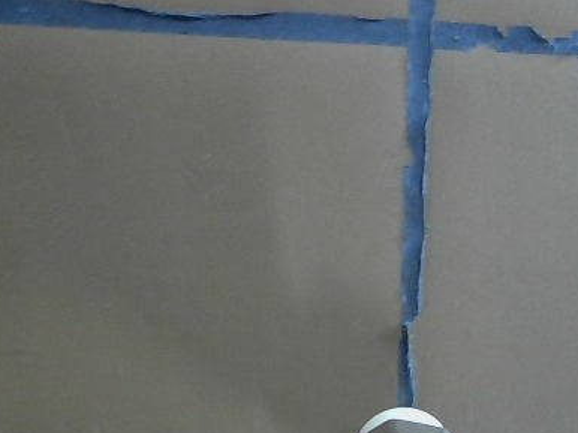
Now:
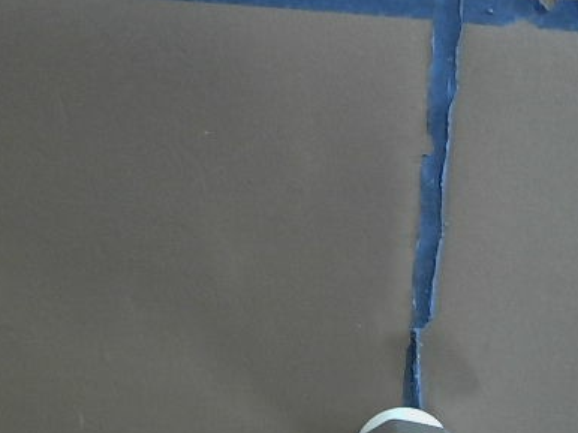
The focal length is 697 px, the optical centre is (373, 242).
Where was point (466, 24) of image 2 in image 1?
[436, 50]
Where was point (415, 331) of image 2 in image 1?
[406, 325]
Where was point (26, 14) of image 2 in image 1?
[29, 50]
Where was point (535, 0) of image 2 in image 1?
[493, 28]
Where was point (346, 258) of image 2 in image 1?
[342, 262]
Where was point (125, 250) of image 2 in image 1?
[136, 268]
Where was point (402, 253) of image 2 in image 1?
[391, 255]
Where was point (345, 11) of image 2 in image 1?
[329, 41]
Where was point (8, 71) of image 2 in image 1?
[14, 104]
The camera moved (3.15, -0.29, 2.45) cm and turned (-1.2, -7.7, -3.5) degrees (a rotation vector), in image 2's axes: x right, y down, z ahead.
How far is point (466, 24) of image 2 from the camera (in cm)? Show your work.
Same point in image 1: (436, 50)
Lens distortion: small
Without the rotation = (436, 50) rotated by (1.2, 7.7, 3.5) degrees = (545, 37)
Parallax in x = 545 - 466 = 79 px
Pixels from centre = 545 - 373 = 172 px
Depth = (focal length · move right - pixels from centre · move ahead) / parallax = (697 · 3.15 - 172 · 2.45) / 79 = (2195.55 - 421.4) / 79 = 1774.15 / 79 = 22.5 cm
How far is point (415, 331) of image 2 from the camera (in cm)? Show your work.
Same point in image 1: (406, 325)
Lens distortion: small
Without the rotation = (406, 325) rotated by (1.2, 7.7, 3.5) degrees = (496, 316)
Parallax in x = 496 - 415 = 81 px
Pixels from centre = 496 - 373 = 123 px
Depth = (focal length · move right - pixels from centre · move ahead) / parallax = (697 · 3.15 - 123 · 2.45) / 81 = (2195.55 - 301.35) / 81 = 1894.2 / 81 = 23.4 cm
